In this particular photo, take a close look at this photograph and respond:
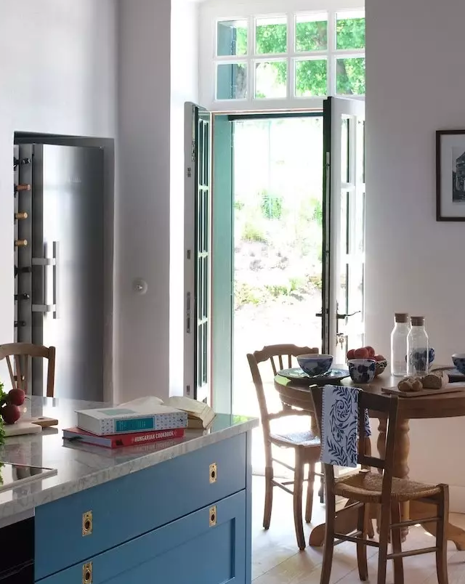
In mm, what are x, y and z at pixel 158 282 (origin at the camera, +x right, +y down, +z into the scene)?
(-430, -61, 6723)

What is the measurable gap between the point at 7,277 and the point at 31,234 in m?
0.43

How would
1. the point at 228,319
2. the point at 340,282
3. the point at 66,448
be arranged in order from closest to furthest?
1. the point at 66,448
2. the point at 340,282
3. the point at 228,319

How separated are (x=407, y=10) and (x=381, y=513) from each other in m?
2.69

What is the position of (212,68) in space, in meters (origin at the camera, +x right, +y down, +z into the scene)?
(-0.12, -1.37, 6.99)

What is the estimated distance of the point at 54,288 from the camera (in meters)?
6.27

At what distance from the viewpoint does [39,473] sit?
9.17 feet

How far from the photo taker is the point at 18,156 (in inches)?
236

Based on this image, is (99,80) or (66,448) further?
(99,80)

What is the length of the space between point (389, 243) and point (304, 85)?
1288mm

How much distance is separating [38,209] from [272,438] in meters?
1.70

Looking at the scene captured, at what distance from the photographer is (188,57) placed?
270 inches

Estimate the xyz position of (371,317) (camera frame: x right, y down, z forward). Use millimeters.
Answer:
(741, 131, 6258)

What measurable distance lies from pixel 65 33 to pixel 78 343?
1.73 meters

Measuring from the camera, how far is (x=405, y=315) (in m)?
5.79

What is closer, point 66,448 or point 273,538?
point 66,448

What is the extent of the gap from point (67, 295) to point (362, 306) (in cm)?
164

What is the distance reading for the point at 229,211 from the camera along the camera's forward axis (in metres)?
7.60

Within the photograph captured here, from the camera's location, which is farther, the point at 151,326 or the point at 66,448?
the point at 151,326

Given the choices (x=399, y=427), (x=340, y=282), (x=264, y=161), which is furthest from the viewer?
(x=264, y=161)

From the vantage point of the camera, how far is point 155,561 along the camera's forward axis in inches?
124

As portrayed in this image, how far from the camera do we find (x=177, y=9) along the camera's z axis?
664 cm

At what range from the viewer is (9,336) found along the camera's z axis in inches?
227
